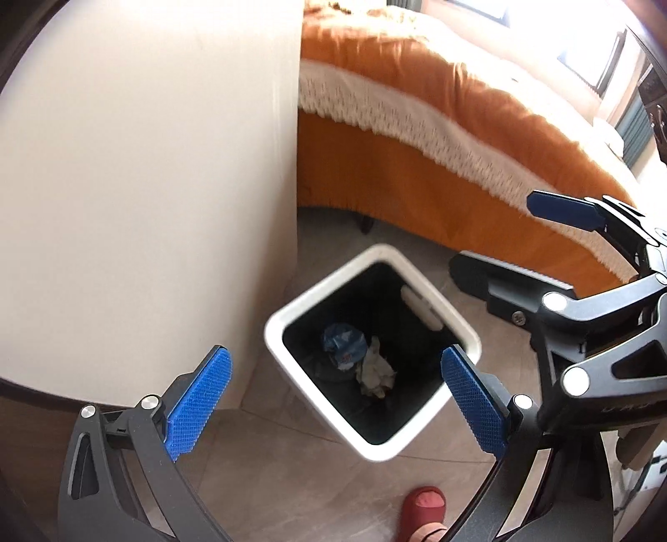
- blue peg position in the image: Blue peg not visible.
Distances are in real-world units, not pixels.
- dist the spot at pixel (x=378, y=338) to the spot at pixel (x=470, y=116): 0.437 meters.
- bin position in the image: (x=288, y=359)
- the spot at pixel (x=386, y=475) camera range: 0.436 meters.
